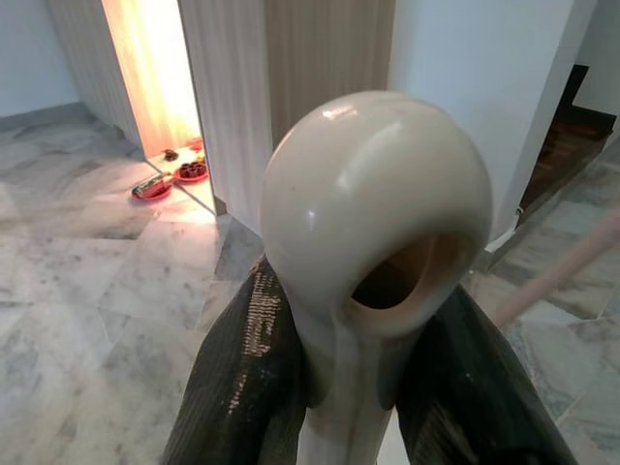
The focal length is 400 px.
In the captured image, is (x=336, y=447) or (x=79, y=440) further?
(x=79, y=440)

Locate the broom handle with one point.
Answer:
(373, 242)

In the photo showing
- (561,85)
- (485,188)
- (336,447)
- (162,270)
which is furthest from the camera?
(162,270)

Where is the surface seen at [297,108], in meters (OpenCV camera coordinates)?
(-0.043, -0.326, 1.039)

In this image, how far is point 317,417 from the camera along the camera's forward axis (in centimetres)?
8.1

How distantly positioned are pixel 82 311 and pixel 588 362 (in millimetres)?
1364

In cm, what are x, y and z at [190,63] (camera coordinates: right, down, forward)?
(-37.3, -50.8, 118.7)

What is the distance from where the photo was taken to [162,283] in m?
1.216

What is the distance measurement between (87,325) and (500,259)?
50.42 inches

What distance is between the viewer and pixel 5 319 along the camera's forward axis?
1.107m

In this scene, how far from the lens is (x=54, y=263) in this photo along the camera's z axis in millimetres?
1293

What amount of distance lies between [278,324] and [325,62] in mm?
1072

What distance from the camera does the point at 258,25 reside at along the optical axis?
0.889m

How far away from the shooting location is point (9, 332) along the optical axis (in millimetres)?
1071

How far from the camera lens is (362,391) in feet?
0.229

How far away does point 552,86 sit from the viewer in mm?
979

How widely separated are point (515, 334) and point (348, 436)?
1.136m

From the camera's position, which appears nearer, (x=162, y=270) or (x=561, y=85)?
(x=561, y=85)
